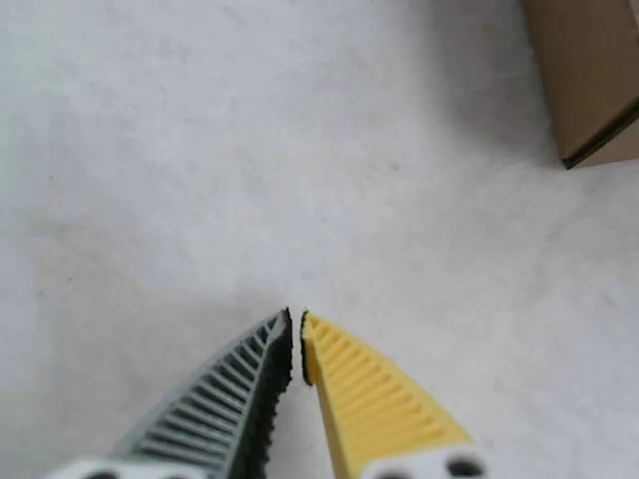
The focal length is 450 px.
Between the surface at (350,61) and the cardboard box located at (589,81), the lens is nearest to the cardboard box located at (589,81).
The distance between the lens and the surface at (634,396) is 15.9 cm.
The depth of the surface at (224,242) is 18.3 cm.
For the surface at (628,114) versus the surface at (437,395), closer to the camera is the surface at (628,114).
